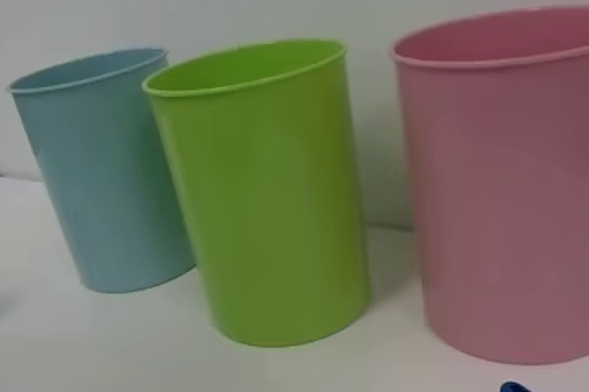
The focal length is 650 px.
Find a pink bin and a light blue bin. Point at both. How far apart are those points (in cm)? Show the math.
Pink bin: at (527, 189), depth ≈ 37.9 cm
Light blue bin: at (109, 173), depth ≈ 60.1 cm
Gap across the image ≈ 29.8 cm
Depth gap = 60.1 - 37.9 = 22.2 cm
Straight-line distance = sqrt(gap across the image^2 + depth gap^2) = sqrt(29.8^2 + 22.2^2) = 37.2 cm
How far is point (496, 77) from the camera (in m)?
0.350
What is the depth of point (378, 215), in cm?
68.3
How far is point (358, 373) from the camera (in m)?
0.483
